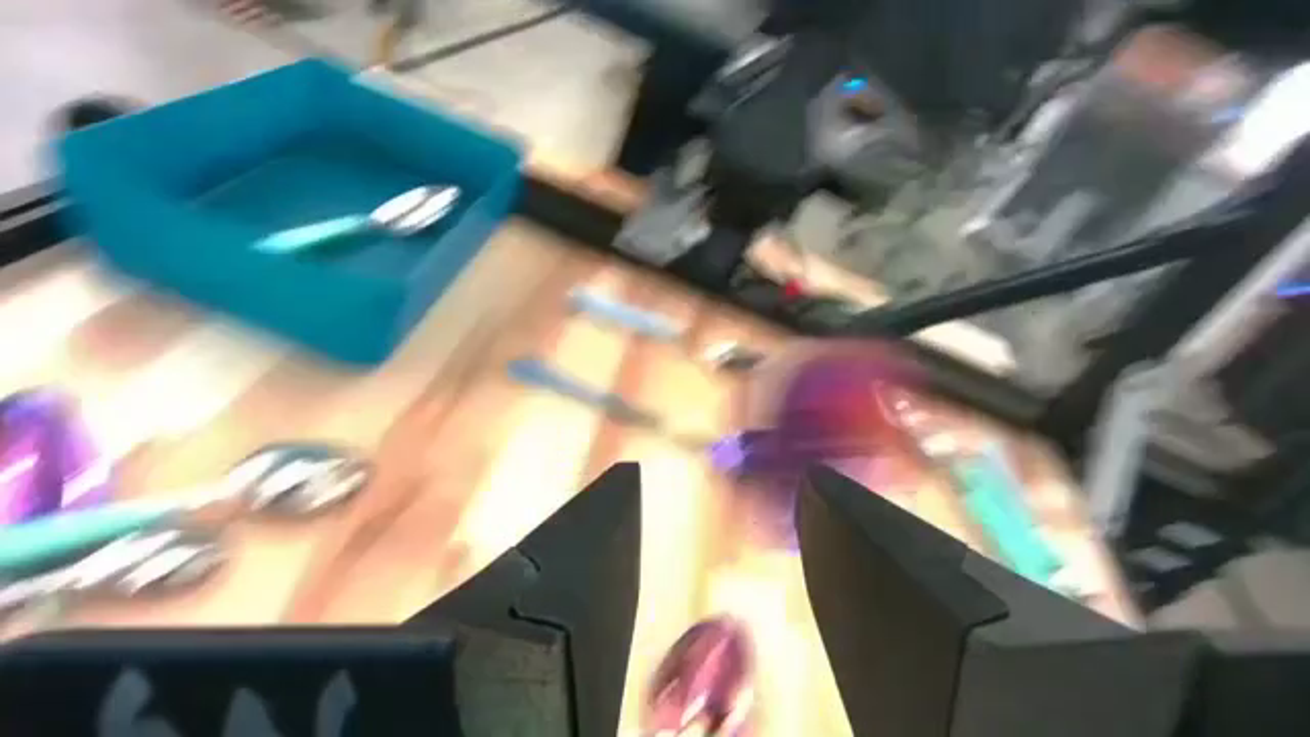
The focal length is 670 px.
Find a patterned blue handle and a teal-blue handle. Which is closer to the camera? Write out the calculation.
Patterned blue handle: pixel (647, 324), depth ≈ 52.2 cm
Teal-blue handle: pixel (320, 232), depth ≈ 43.9 cm
Compare the depths: 43.9 < 52.2
Closer: teal-blue handle
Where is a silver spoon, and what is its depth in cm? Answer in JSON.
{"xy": [416, 207], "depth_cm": 50.4}
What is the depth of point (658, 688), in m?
0.291
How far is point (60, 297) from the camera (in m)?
0.338
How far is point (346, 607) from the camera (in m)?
0.275
